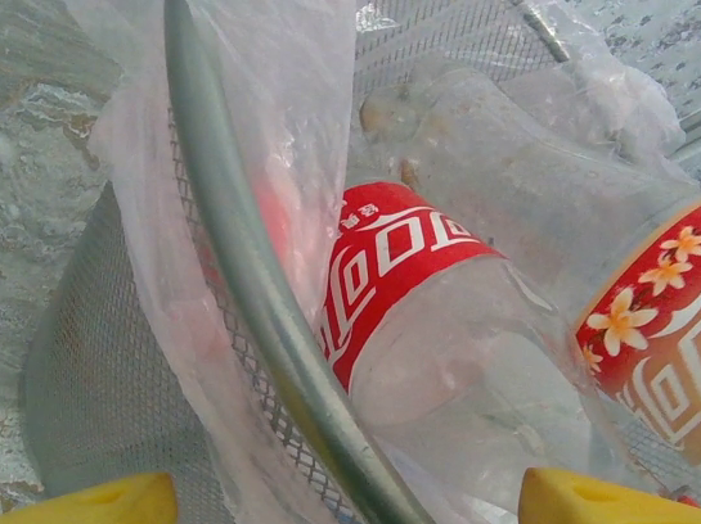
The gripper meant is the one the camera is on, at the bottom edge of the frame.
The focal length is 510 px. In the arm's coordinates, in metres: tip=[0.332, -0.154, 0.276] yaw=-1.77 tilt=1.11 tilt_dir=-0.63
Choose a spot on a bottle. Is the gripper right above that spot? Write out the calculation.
Bottle: pixel (636, 253)
Going straight down, the gripper lands at: (345, 498)
Error right in the image ~ 0.065 m
Error up in the image ~ 0.062 m
Image right, in the arm's axes = (cos(yaw), sin(yaw)) = (cos(-1.77), sin(-1.77)) = (-0.198, -0.980)
Image up, in the arm's axes = (-sin(yaw), cos(yaw)) = (0.980, -0.198)
Move = error right * image right + error up * image up = 0.065 * (-0.198, -0.980) + 0.062 * (0.980, -0.198) = (0.048, -0.076) m
Target = tip + move = (0.332, -0.154) + (0.048, -0.076) = (0.380, -0.230) m
Distance to move = sqrt(0.048**2 + (-0.076)**2) = 0.090 m
Lined up (within 0.02 m)? 0.090 >= 0.02, so no
